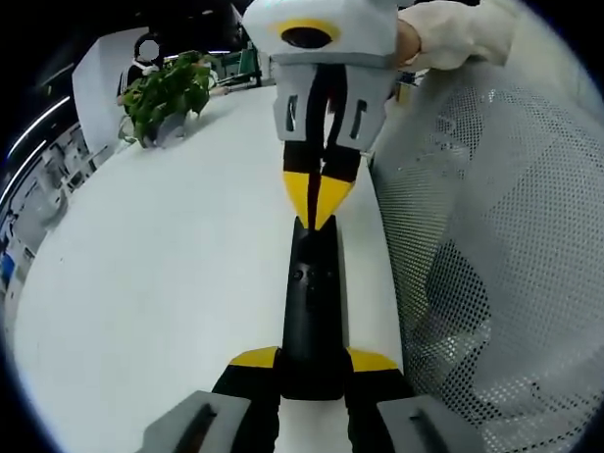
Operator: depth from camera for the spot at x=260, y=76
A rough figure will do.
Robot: 1.38m
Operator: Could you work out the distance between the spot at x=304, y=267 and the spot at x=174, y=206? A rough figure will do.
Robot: 0.21m
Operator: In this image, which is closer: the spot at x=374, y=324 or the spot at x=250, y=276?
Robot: the spot at x=374, y=324
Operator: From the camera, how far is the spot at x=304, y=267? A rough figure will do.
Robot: 0.15m
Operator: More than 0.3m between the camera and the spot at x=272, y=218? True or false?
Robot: false
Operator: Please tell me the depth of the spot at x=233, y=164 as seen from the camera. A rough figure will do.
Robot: 0.30m
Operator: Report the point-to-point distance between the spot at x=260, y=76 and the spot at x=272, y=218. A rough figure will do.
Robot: 1.75m
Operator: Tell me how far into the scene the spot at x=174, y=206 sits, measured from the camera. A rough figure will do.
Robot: 0.24m
